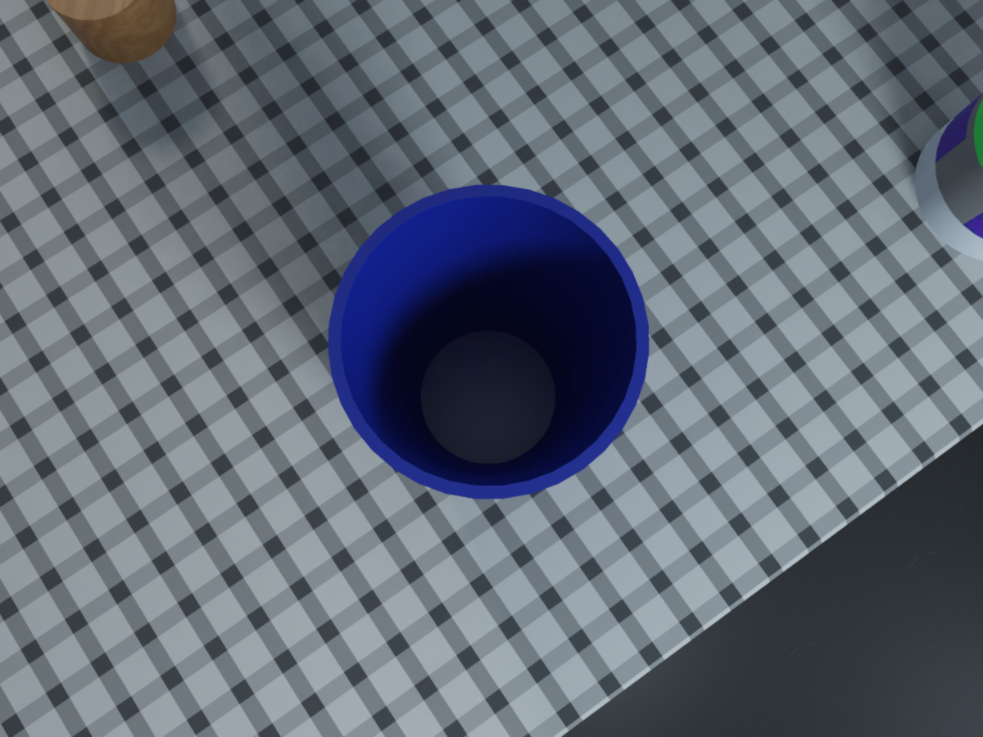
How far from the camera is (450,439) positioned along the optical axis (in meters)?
0.298

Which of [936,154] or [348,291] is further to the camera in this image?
[936,154]

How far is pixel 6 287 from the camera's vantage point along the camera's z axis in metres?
0.310

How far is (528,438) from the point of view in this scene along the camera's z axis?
0.298 m

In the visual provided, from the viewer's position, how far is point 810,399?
1.000 ft

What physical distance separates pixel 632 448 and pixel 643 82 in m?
0.137

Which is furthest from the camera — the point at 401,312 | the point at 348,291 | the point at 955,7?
the point at 955,7

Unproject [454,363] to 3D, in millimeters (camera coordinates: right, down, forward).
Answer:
(-13, -2, 302)

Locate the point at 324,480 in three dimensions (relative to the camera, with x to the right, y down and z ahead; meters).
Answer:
(-0.058, 0.039, 0.299)

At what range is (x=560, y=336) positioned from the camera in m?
0.272

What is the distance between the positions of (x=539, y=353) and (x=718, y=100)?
11.9 cm

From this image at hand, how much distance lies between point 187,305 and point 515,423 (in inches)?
4.89

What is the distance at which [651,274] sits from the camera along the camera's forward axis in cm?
31.2

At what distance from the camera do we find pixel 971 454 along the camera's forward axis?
1189 mm

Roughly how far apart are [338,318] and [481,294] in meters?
0.076

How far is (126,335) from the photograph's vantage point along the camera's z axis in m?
0.307

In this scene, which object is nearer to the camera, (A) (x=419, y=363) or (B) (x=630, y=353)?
(B) (x=630, y=353)
